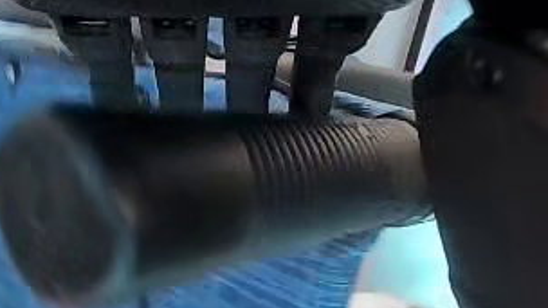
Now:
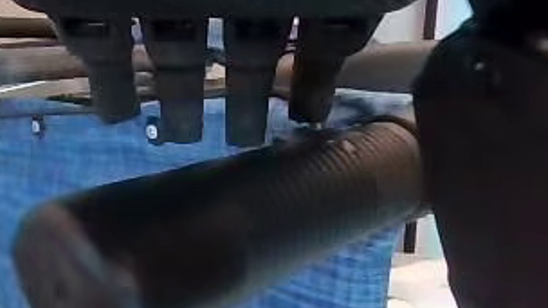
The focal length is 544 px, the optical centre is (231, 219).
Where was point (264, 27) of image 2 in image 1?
on the gripper
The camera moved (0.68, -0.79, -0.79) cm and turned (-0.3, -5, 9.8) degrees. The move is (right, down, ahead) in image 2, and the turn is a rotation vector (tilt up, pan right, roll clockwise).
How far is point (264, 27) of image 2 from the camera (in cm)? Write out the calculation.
Same point in image 1: it moves with the camera, so can't triangulate
Depth ≈ 10.1 cm
